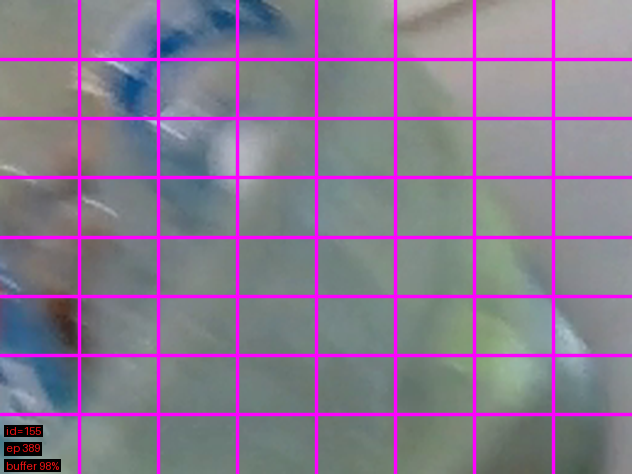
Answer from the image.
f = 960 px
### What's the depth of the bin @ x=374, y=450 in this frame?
approx. 24.9 cm

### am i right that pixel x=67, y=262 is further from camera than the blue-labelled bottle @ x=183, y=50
yes

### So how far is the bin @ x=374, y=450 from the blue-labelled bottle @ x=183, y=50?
approx. 12.8 cm

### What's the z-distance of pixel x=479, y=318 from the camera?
approx. 28.6 cm

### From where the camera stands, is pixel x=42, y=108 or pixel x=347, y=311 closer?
pixel x=347, y=311

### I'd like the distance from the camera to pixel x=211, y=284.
approx. 20.0 cm

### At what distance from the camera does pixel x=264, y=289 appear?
approx. 20.5 cm

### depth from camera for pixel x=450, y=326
approx. 27.2 cm

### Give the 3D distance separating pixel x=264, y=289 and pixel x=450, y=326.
approx. 8.4 cm

